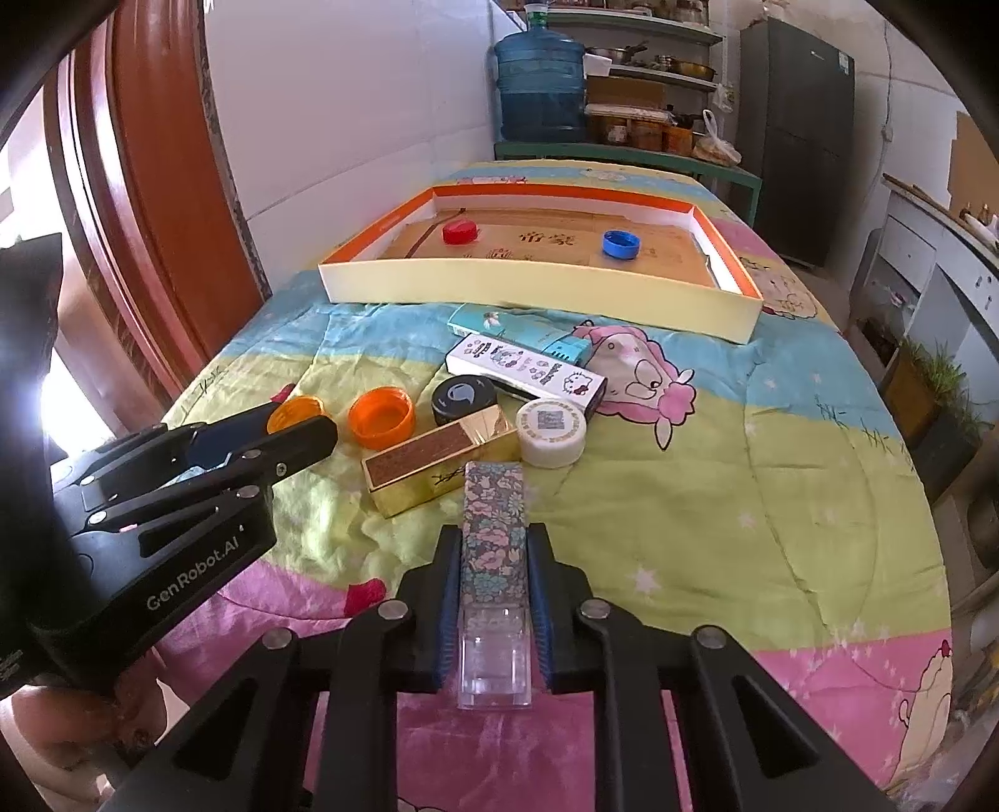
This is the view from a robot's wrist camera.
How much distance lies between the red cap seen at column 459, row 232 and the gold box seen at column 407, row 475, point to point?

approx. 244 millimetres

Need to know the nearer one: the gold box seen at column 407, row 475 or the red cap seen at column 459, row 232.

the gold box

The gold box seen at column 407, row 475 — how wide is it in reality?

approx. 24 millimetres

The gold box seen at column 407, row 475, length end to end?

approx. 59 millimetres

